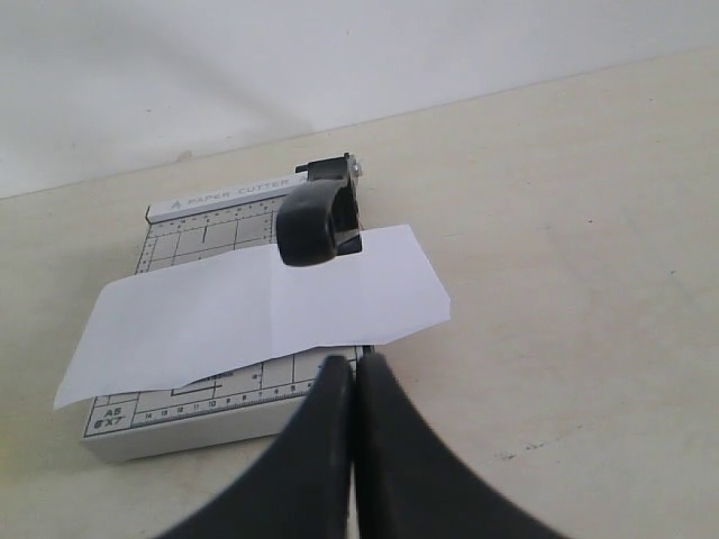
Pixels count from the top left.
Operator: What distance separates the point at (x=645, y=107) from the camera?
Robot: ~20.5 in
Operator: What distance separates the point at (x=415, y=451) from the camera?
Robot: ~3.2 in
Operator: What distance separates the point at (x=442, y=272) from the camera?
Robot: ~16.8 in
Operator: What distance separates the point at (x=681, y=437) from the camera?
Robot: ~11.9 in
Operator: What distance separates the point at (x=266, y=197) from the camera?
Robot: ~18.9 in
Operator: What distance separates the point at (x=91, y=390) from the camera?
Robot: ~14.3 in
